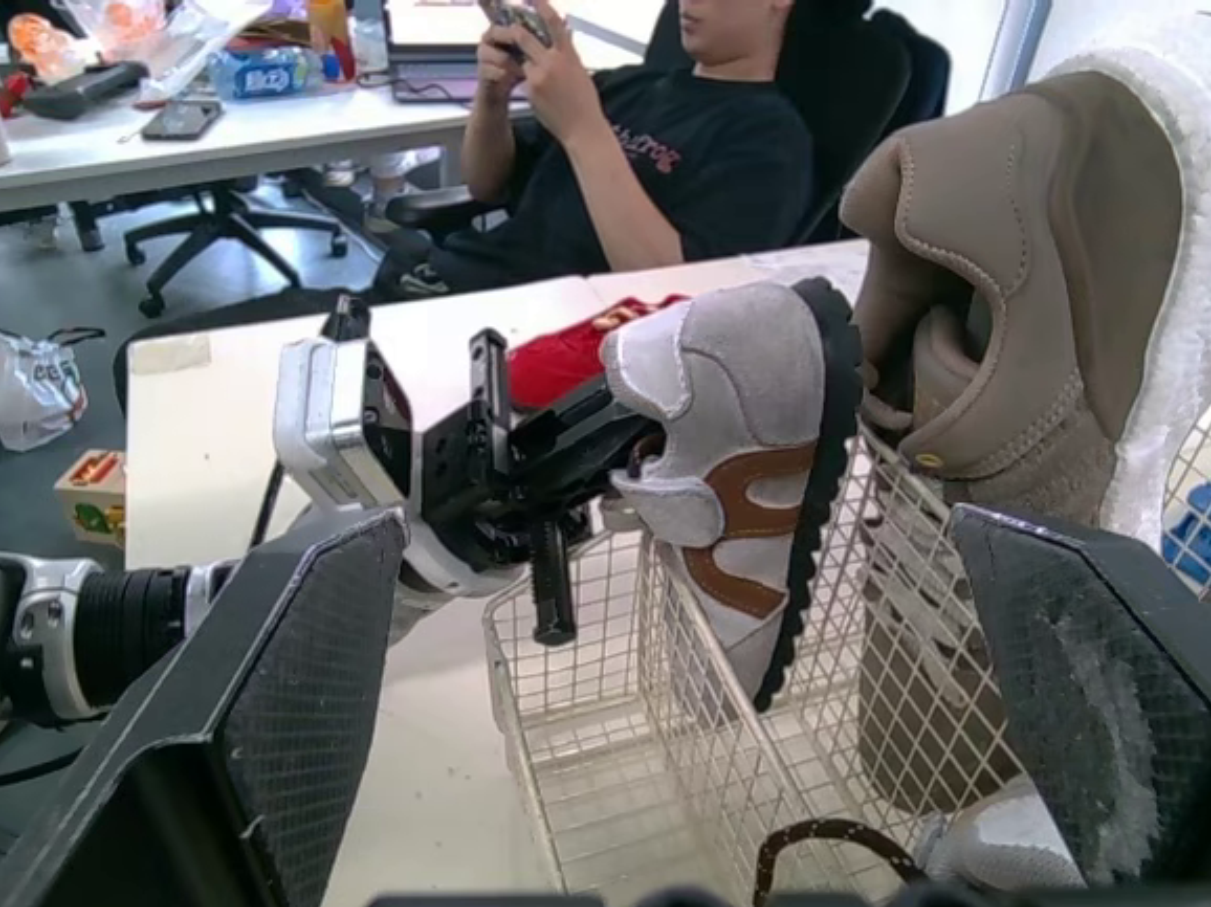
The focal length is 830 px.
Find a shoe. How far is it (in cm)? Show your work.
Position in the image: (742, 371)
Edges: (633, 507), (838, 490)
Size in the image = sqrt((838 - 633)^2 + (507 - 490)^2) = 206 px
Actual size ≈ 6.0 cm
Distance from the camera = focal length * actual size / size in the image = 830 * 6.0 / 206 = 24.2 cm
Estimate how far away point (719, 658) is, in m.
0.251
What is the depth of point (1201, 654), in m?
0.062
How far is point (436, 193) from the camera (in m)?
1.201
